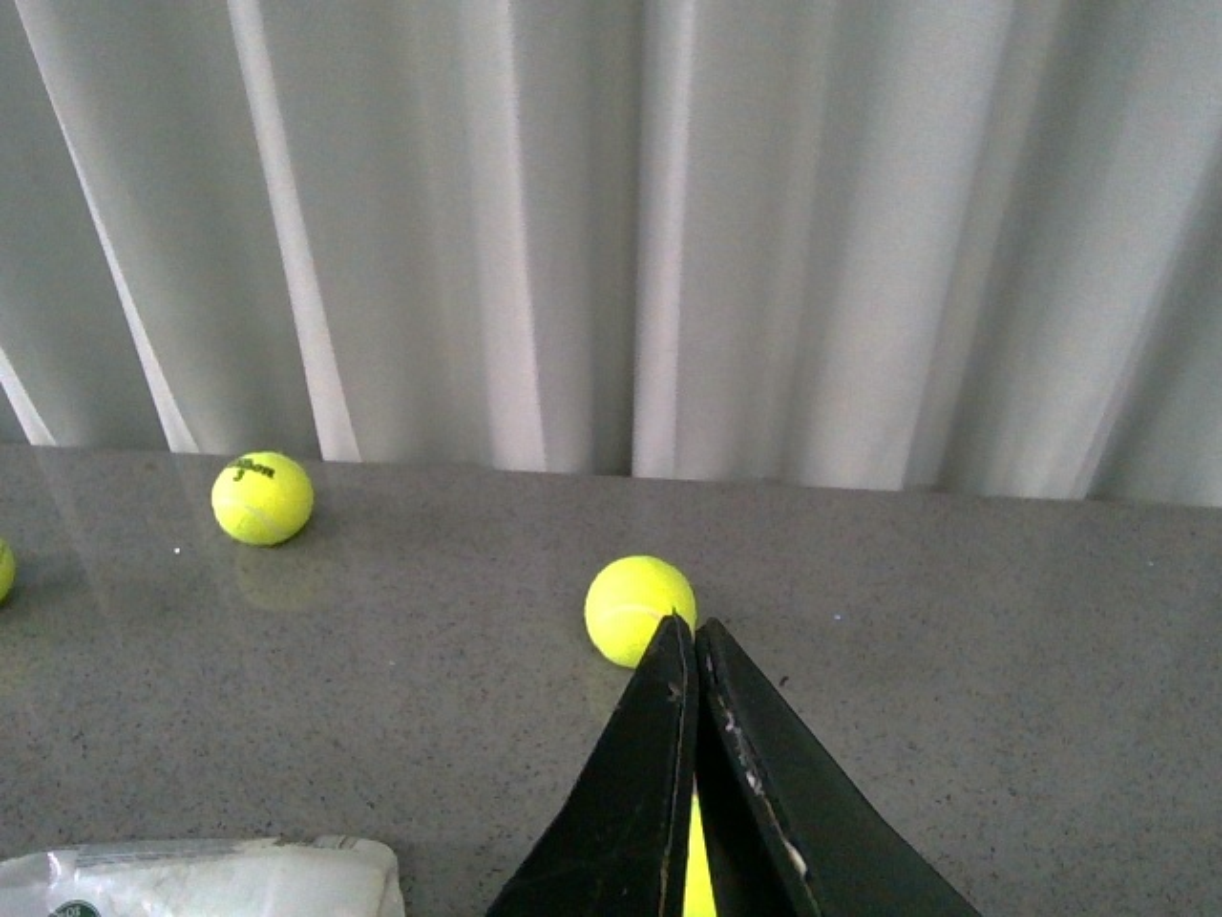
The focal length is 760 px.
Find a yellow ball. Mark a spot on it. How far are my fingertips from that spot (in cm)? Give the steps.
Where the fingertips would meet: pixel (671, 638), depth: about 10.0 cm
Yellow ball: pixel (260, 491), depth: about 54.9 cm
Ahead = object depth - fingertip depth = 54.9 - 10.0 = 44.9 cm
Right of the fingertips: about -26.3 cm
Down from the fingertips: about -0.5 cm
Straight-line distance = sqrt(ahead^2 + right^2 + down^2) = sqrt(44.9^2 + (-26.3)^2 + (-0.5)^2) = 52.0 cm
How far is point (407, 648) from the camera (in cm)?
48.8
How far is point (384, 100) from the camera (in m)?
0.539
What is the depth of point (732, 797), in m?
0.077
